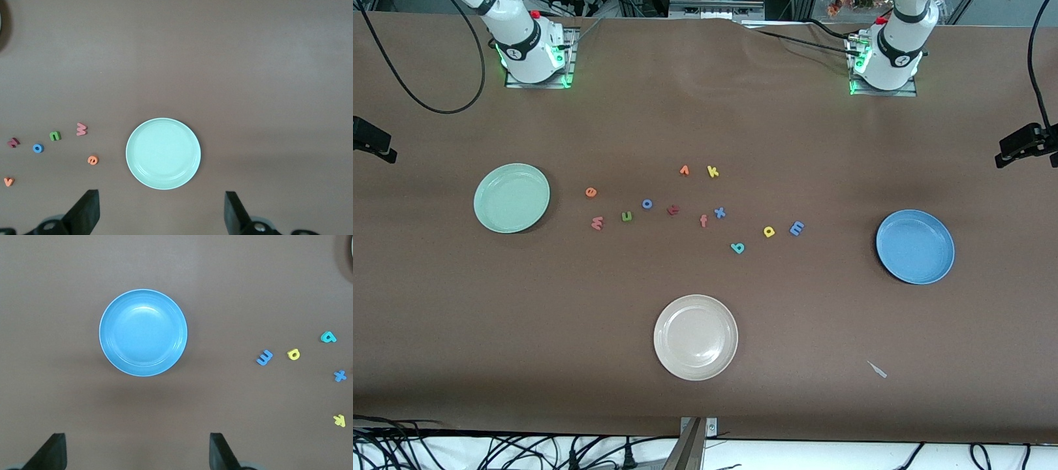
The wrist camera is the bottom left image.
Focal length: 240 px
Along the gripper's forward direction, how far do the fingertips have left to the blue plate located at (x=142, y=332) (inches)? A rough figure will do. 16
